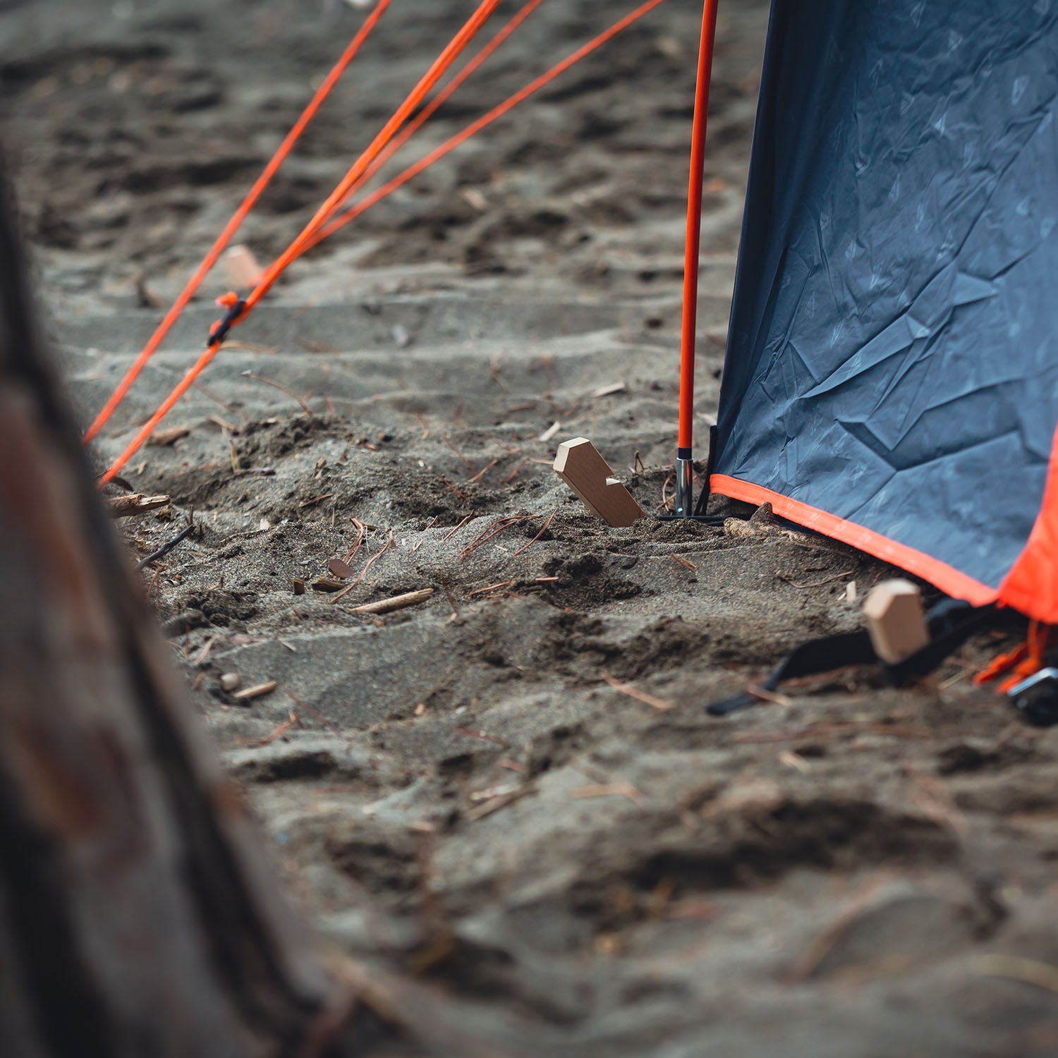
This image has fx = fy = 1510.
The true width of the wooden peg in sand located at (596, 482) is 3.0 centimeters.
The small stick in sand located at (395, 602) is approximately 0.9 centimeters in width.
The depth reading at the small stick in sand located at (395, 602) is 102.1 centimeters.
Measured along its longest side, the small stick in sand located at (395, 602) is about 5.7 centimeters.
